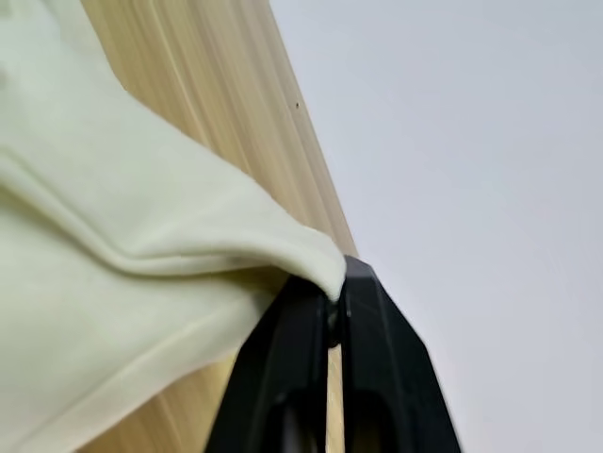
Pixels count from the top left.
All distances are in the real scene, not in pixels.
The estimated distance from pixel 210,298 to pixel 22,21 is 14.7 centimetres.
The distance of pixel 94,45 from pixel 205,260 is about 13.5 centimetres.
Along the camera's viewing axis, pixel 94,45 is 13.2 centimetres out.
The distance between the camera and pixel 22,21 comes out to 11.3 centimetres.
Measured in 3D, the distance from pixel 64,18 to pixel 225,305 is 15.2 centimetres.
Weighing pixel 225,305 against pixel 450,420 for camera distance, the nearer is pixel 450,420.
Relative to the camera, pixel 64,18 sits at a depth of 12.3 centimetres.
Pixel 205,260 sits 7.2 centimetres from the camera.
